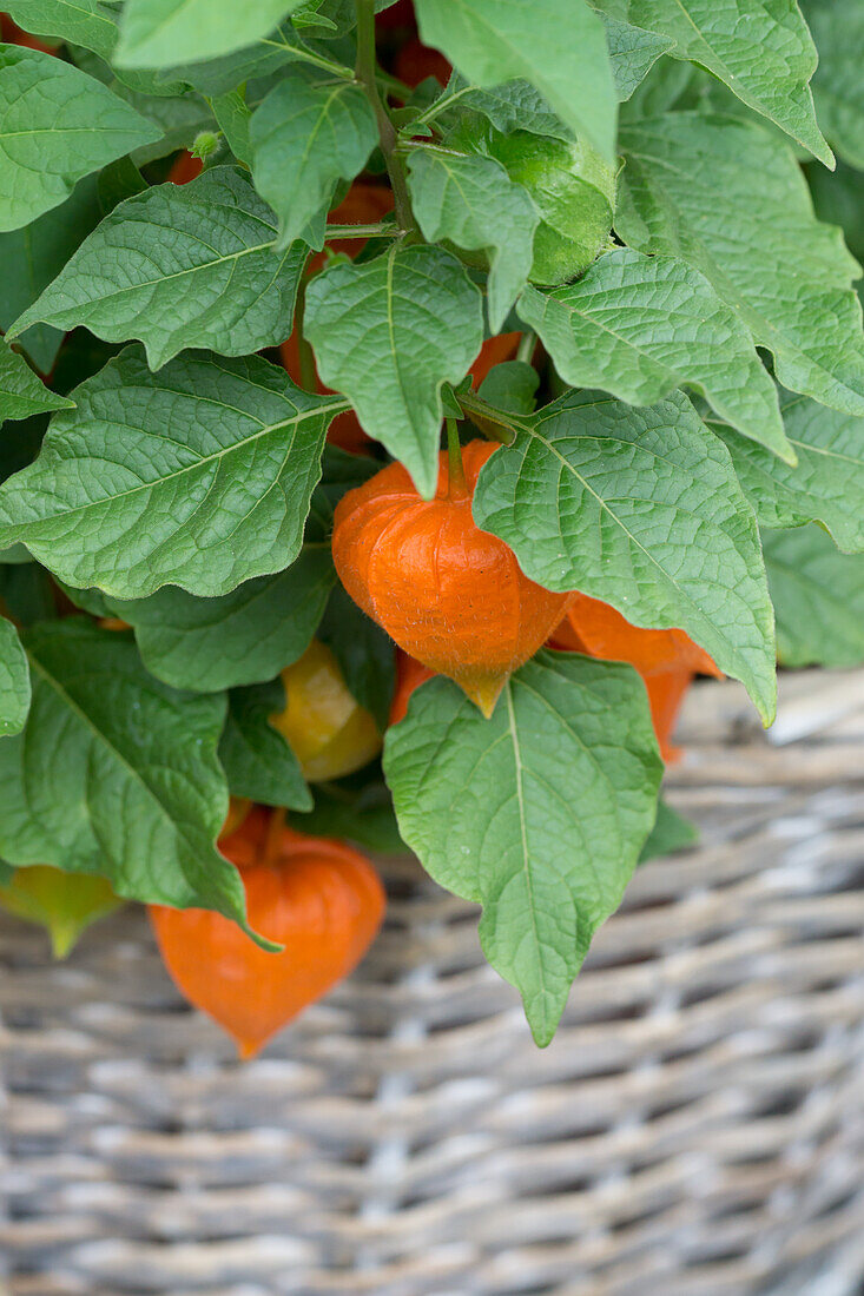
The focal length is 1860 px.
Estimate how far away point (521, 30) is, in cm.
28.9
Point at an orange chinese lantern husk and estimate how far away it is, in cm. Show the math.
Position in the image: (442, 579)
Endpoints: (362, 488), (518, 666)
Span in pixels = √((518 - 362)² + (666 - 488)²) = 237 px
Real span ≈ 4.6 cm
Depth = focal length · real span / span in pixels = 1860 · 4.6 / 237 = 36.1 cm
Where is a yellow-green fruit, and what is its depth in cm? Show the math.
Position in the image: (561, 199)
Endpoints: (528, 131), (585, 270)
Span in pixels = √((585 - 528)² + (270 - 131)²) = 150 px
Real span ≈ 2.8 cm
Depth = focal length · real span / span in pixels = 1860 · 2.8 / 150 = 34.7 cm
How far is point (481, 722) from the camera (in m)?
0.398
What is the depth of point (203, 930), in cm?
46.7
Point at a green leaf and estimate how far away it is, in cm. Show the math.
Position in the image: (532, 812)
Endpoints: (528, 663), (540, 1040)
Span in pixels = √((540 - 528)² + (1040 - 663)²) = 377 px
Real span ≈ 7.9 cm
Depth = focal length · real span / span in pixels = 1860 · 7.9 / 377 = 39.0 cm
